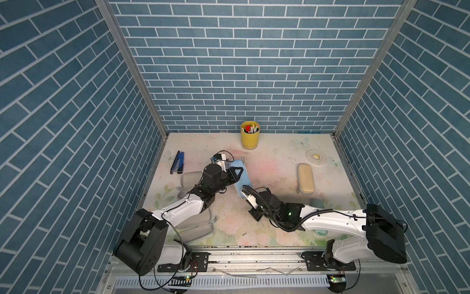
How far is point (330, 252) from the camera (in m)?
0.657
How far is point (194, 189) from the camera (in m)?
0.660
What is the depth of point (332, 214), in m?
0.512
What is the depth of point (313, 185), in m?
0.953
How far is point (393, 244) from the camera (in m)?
0.431
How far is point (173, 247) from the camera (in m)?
0.579
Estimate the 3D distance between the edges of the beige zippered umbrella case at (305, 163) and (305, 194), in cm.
19.1
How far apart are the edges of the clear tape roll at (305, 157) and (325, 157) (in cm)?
12.3
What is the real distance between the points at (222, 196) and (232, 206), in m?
0.078
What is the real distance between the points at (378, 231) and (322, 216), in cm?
13.6
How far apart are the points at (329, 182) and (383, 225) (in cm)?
53.0
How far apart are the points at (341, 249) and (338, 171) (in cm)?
56.8
